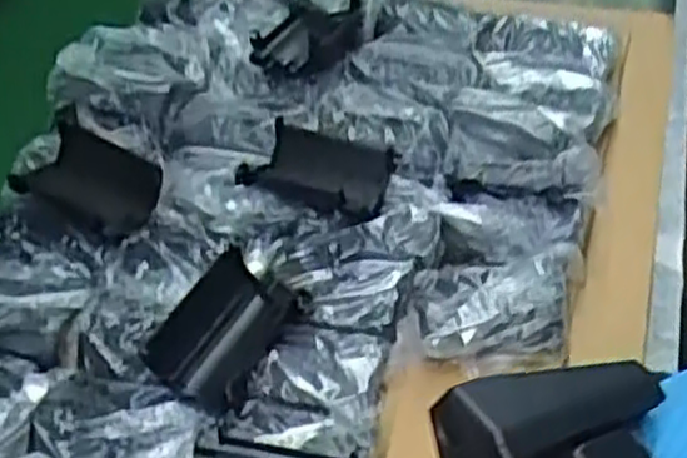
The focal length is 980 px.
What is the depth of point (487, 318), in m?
0.457
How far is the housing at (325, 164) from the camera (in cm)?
50.8
